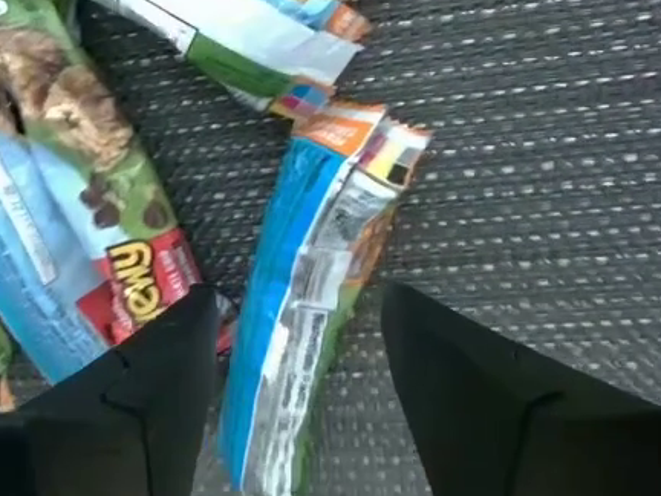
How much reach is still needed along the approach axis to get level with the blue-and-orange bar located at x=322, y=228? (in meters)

0.010m

